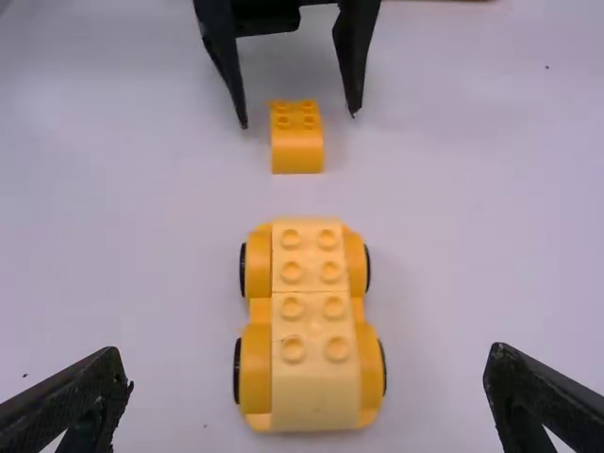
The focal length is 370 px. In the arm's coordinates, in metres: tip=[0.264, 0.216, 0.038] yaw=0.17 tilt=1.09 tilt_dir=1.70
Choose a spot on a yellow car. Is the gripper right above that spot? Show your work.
Yellow car: at (309, 367)
Going straight down, the gripper lands at: (296, 402)
Error right in the image ≈ 0.004 m
Error up in the image ≈ 0.011 m
Image right, in the arm's axes = (cos(yaw), sin(yaw)) = (cos(0.17), sin(0.17)) = (0.986, 0.169)
Image up, in the arm's axes = (-sin(yaw), cos(yaw)) = (-0.169, 0.986)
Move = error right · image right + error up · image up = 0.004 · (0.986, 0.169) + 0.011 · (-0.169, 0.986) = (0.002, 0.012) m
New position = tip + move = (0.264, 0.216) + (0.002, 0.012) = (0.266, 0.228) m
Distance to move = √(0.002² + 0.012²) = 0.012 m
Lined up (within 0.02 m)? 0.012 < 0.02, so yes
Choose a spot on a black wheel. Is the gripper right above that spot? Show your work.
Black wheel: at (238, 344)
Going straight down, the gripper lands at: (296, 402)
Error right in the image ≈ -0.023 m
Error up in the image ≈ 0.023 m
Image right, in the arm's axes = (cos(yaw), sin(yaw)) = (cos(0.17), sin(0.17)) = (0.986, 0.169)
Image up, in the arm's axes = (-sin(yaw), cos(yaw)) = (-0.169, 0.986)
Move = error right · image right + error up · image up = -0.023 · (0.986, 0.169) + 0.023 · (-0.169, 0.986) = (-0.027, 0.019) m
New position = tip + move = (0.264, 0.216) + (-0.027, 0.019) = (0.237, 0.235) m
Distance to move = √((-0.027)² + 0.019²) = 0.033 m
Lined up (within 0.02 m)? 0.033 ≥ 0.02, so no
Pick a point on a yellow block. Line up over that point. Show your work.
Yellow block: at (296, 134)
Going straight down, the gripper lands at: (296, 402)
Error right in the image ≈ -0.001 m
Error up in the image ≈ 0.153 m
Image right, in the arm's axes = (cos(yaw), sin(yaw)) = (cos(0.17), sin(0.17)) = (0.986, 0.169)
Image up, in the arm's axes = (-sin(yaw), cos(yaw)) = (-0.169, 0.986)
Move = error right · image right + error up · image up = -0.001 · (0.986, 0.169) + 0.153 · (-0.169, 0.986) = (-0.027, 0.151) m
New position = tip + move = (0.264, 0.216) + (-0.027, 0.151) = (0.237, 0.367) m
Distance to move = √((-0.027)² + 0.151²) = 0.153 m
Already lined up (within 0.02 m)? 0.153 ≥ 0.02, so no
